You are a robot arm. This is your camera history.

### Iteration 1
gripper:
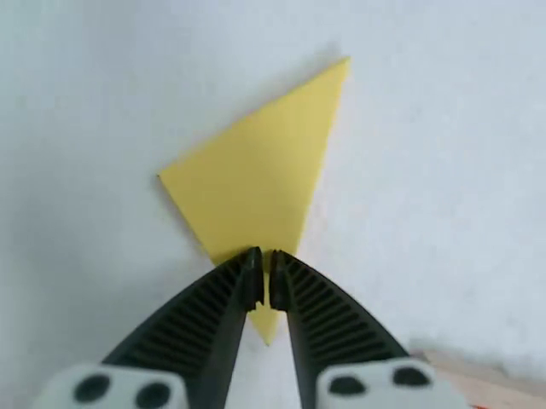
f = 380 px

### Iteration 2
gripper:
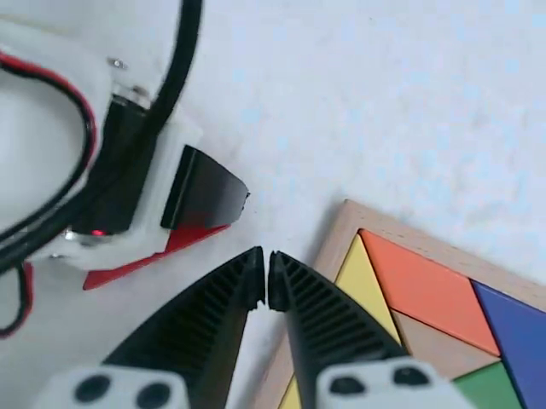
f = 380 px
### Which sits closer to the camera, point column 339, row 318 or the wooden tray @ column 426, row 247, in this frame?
point column 339, row 318

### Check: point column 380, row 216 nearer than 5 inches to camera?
No.

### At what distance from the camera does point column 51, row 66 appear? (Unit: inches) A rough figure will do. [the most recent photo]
3

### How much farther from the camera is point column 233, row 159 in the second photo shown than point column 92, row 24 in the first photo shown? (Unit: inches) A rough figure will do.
2

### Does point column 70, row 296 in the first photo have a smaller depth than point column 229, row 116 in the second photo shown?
Yes.

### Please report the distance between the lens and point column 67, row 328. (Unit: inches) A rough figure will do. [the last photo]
7

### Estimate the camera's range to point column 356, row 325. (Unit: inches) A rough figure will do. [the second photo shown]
4

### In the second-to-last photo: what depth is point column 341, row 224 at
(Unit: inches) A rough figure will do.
5

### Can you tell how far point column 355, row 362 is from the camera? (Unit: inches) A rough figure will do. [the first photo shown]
3

